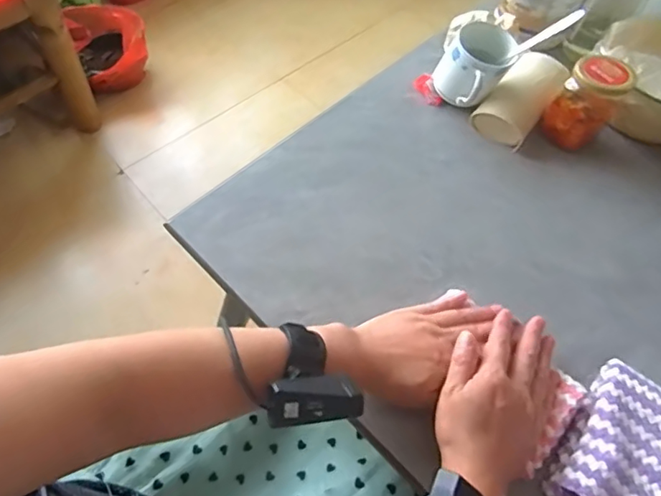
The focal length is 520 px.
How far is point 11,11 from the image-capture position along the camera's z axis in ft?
3.34

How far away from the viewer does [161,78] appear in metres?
1.53

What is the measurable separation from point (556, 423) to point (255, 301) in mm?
292

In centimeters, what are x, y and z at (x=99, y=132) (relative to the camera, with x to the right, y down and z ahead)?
(-66.2, -33.0, 139.1)

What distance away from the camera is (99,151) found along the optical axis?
137.2cm

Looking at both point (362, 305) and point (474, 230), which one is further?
point (474, 230)

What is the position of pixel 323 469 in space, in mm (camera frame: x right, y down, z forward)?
(-12, 233, 589)

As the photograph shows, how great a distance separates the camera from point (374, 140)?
2.230 feet

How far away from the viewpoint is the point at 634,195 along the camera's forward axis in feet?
2.21

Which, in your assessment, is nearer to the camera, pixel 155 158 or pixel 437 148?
pixel 437 148

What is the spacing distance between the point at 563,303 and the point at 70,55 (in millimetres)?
1158

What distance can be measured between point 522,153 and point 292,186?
299 millimetres

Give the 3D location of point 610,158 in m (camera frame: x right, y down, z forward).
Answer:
(0.347, -0.117, 0.708)

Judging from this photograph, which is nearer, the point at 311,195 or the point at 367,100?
the point at 311,195

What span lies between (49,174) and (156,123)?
33.4 centimetres

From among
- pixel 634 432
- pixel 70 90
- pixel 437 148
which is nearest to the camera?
pixel 634 432

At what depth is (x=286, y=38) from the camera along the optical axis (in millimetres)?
1656

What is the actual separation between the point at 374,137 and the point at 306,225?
164mm

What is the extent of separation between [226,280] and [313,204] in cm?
13.8

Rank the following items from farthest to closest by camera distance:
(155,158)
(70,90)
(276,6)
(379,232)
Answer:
(276,6), (155,158), (70,90), (379,232)

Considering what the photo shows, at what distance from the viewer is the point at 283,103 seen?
1.53 meters

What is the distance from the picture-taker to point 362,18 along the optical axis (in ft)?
5.81

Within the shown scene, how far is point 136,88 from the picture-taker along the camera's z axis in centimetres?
148.6
